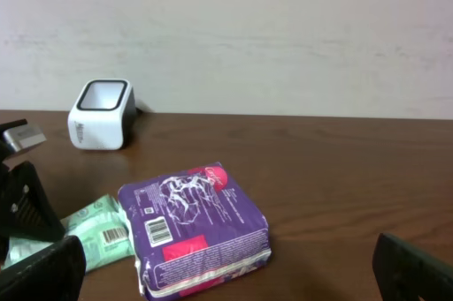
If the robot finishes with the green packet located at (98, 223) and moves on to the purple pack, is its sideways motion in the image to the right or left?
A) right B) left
A
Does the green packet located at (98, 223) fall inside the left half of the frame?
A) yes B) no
A
